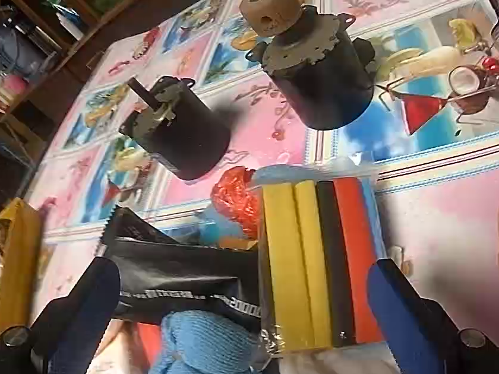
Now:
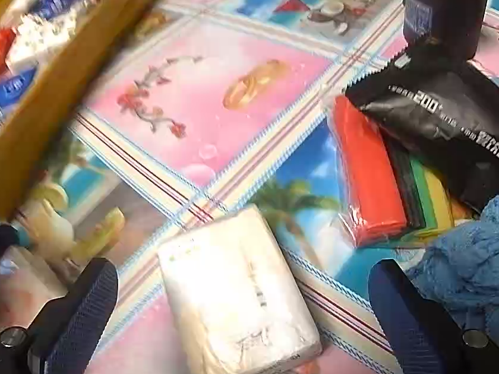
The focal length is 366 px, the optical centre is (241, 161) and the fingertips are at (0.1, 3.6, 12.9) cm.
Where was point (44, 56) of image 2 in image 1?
out of view
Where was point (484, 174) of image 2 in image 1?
[177, 308]
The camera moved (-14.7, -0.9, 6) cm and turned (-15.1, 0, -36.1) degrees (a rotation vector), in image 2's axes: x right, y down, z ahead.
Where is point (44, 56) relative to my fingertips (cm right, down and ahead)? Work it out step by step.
In image 1: out of view, so can't triangulate
Depth: about 28.3 cm
Right of the camera: about -17.6 cm
Down from the camera: about -9.5 cm
From the fingertips = (right, down, depth) - fingertips = (-17.6, -9.5, 28.3) - (0.1, 3.6, 12.9) = (-17.7, -13.1, 15.4) cm
Would closing now pinch that exact spot? no
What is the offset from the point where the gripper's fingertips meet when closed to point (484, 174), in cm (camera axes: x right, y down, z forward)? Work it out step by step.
In image 1: (177, 308)
Lens distortion: too large to triangulate
Depth: about 12.9 cm
Right of the camera: about 10.2 cm
Down from the camera: about 0.5 cm
From the fingertips = (right, down, depth) - fingertips = (10.2, 0.5, 12.9) - (0.1, 3.6, 12.9) = (10.1, -3.1, 0.0) cm
Would closing now pinch that exact spot? no
